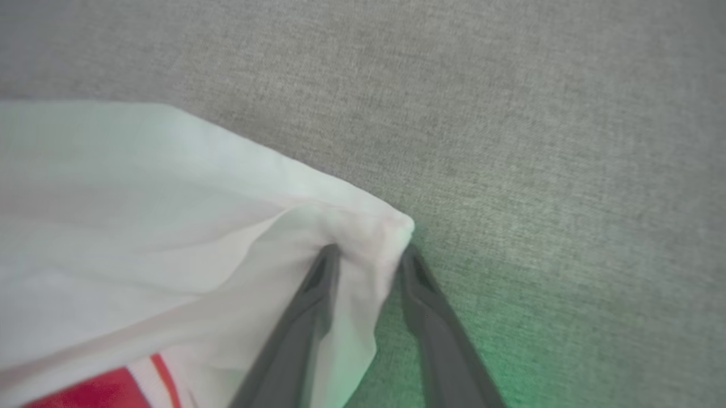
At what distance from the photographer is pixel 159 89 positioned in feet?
0.373

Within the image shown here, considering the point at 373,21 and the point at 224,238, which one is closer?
the point at 224,238

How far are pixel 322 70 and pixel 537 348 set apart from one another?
0.414 feet

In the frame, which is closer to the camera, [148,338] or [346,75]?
[148,338]

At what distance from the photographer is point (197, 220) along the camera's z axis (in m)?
0.093

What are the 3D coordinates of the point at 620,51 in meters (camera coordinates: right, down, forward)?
(0.105, -0.062, 0.110)

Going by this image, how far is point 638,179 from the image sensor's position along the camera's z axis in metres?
0.100

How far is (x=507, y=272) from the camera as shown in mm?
96

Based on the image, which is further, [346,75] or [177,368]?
[346,75]

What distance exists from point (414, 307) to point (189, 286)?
70 millimetres

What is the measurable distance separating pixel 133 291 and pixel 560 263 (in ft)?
0.463

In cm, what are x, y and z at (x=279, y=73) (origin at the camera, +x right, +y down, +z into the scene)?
(-3.3, -5.2, 11.3)

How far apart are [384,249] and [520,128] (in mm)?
69

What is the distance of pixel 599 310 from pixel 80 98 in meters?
0.217

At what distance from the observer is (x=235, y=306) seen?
8.8cm

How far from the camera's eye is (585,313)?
0.304 ft

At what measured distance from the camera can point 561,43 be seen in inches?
4.39

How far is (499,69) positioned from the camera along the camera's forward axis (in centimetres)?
10.9

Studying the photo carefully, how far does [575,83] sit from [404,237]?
9.1 centimetres

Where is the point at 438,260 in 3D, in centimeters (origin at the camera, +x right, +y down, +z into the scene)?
(2.6, 1.9, 9.7)

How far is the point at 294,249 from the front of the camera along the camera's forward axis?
9.1 cm
